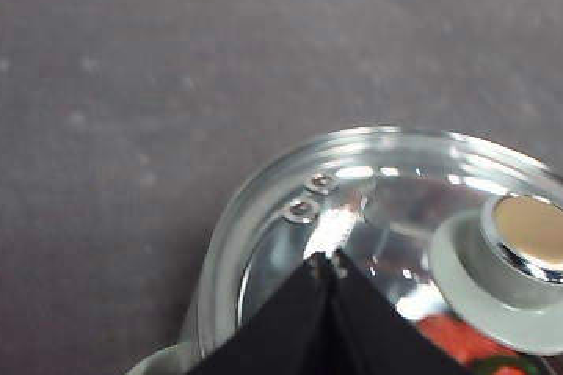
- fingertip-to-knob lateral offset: 72 millimeters right
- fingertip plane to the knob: 111 millimeters
